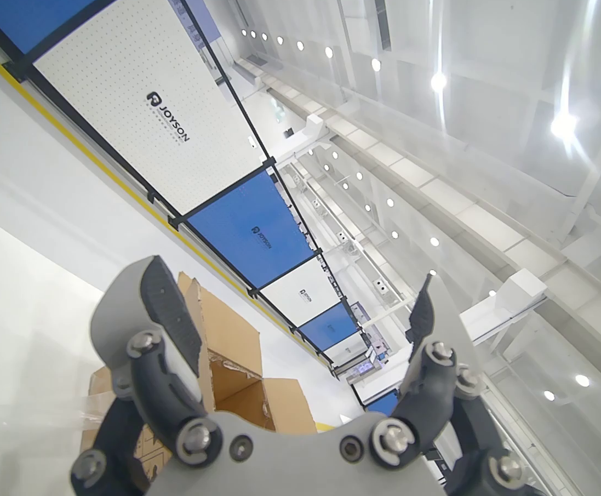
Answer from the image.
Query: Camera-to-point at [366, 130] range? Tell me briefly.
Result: Close to 10.57 m.
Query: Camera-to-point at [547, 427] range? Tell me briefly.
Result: Close to 7.31 m.
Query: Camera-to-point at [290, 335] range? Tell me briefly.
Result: Close to 4.36 m.
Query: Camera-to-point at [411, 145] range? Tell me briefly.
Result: Close to 9.28 m.
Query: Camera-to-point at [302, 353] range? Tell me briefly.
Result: Close to 4.43 m.
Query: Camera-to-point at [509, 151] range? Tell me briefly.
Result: Close to 6.91 m.
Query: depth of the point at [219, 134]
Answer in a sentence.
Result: The point at [219, 134] sits about 2.26 m away.
